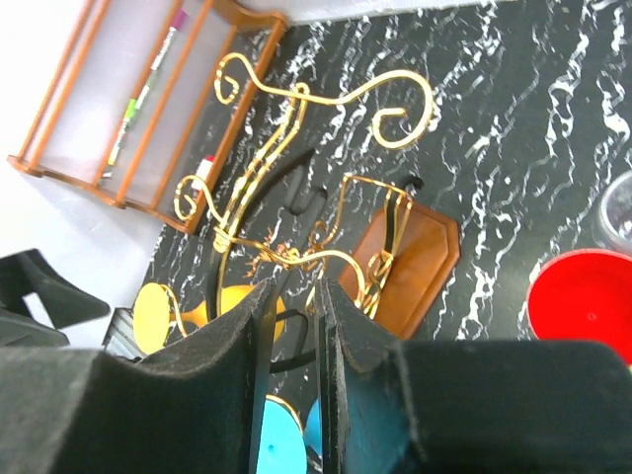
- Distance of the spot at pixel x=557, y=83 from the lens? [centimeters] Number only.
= 46.9
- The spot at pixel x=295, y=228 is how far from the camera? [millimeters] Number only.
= 659
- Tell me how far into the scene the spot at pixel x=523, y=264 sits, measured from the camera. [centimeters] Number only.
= 44.5
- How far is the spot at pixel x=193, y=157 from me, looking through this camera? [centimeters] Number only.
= 88.2
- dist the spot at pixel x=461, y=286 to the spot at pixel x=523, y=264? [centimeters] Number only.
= 7.5
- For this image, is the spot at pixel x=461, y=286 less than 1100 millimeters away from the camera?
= Yes
